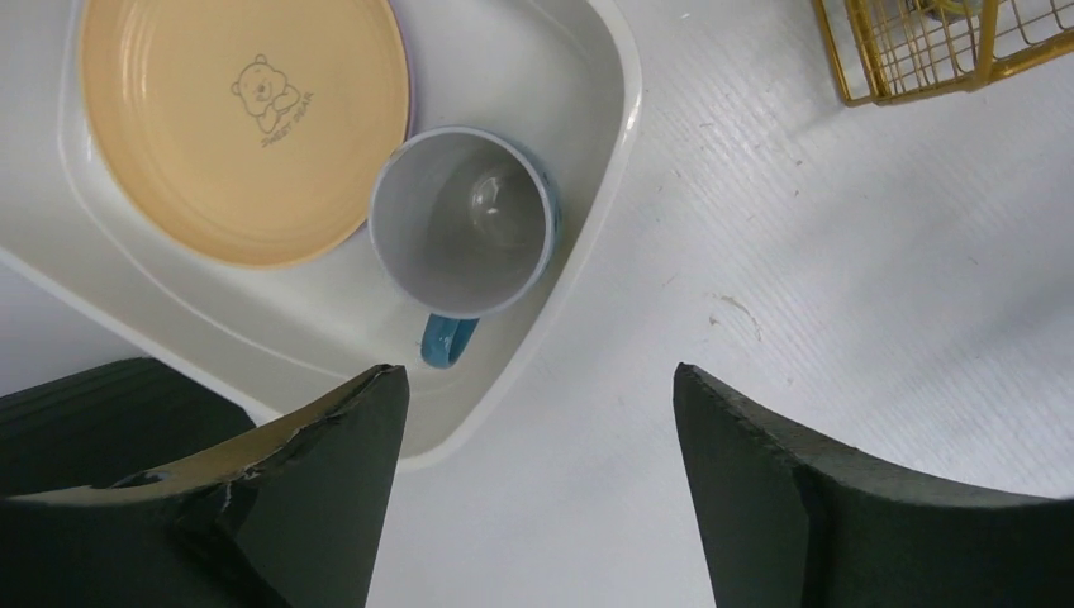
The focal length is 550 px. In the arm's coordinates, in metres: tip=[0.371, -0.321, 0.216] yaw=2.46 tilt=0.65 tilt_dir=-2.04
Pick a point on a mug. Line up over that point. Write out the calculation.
Mug: pixel (464, 205)
Going straight down, the gripper lands at: (595, 262)
Error right in the picture ≈ -0.079 m
Error up in the picture ≈ 0.034 m
Picture right, in the arm's axes = (cos(yaw), sin(yaw)) = (cos(2.46), sin(2.46)) = (-0.777, 0.630)
Picture up, in the arm's axes = (-sin(yaw), cos(yaw)) = (-0.630, -0.777)
Move = error right × picture right + error up × picture up = -0.079 × (-0.777, 0.630) + 0.034 × (-0.630, -0.777) = (0.040, -0.076) m
New position = tip + move = (0.371, -0.321) + (0.040, -0.076) = (0.411, -0.397) m
Distance to move = √(0.040² + (-0.076)²) = 0.086 m
Lined up before the move (within 0.02 m)? 0.086 ≥ 0.02, so no
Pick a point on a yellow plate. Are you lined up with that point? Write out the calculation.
Yellow plate: pixel (247, 91)
Going straight down, the gripper lands at: (595, 262)
Error right in the picture ≈ -0.210 m
Error up in the picture ≈ 0.101 m
Picture right, in the arm's axes = (cos(yaw), sin(yaw)) = (cos(2.46), sin(2.46)) = (-0.777, 0.630)
Picture up, in the arm's axes = (-sin(yaw), cos(yaw)) = (-0.630, -0.777)
Move = error right × picture right + error up × picture up = -0.210 × (-0.777, 0.630) + 0.101 × (-0.630, -0.777) = (0.100, -0.211) m
New position = tip + move = (0.371, -0.321) + (0.100, -0.211) = (0.471, -0.532) m
Distance to move = √(0.100² + (-0.211)²) = 0.233 m
Lined up (within 0.02 m)? 0.233 ≥ 0.02, so no
